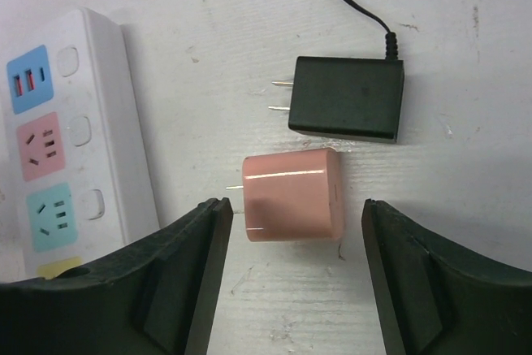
[request] If a scanner read the photo column by column starting from the left, which would it reach first: the white power strip or the black adapter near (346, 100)?
[reply] The white power strip.
[request] If a robot that mixes up left and right were told to grab the one on the right in this view, which of the white power strip or the black adapter would it grab?
[reply] The white power strip.
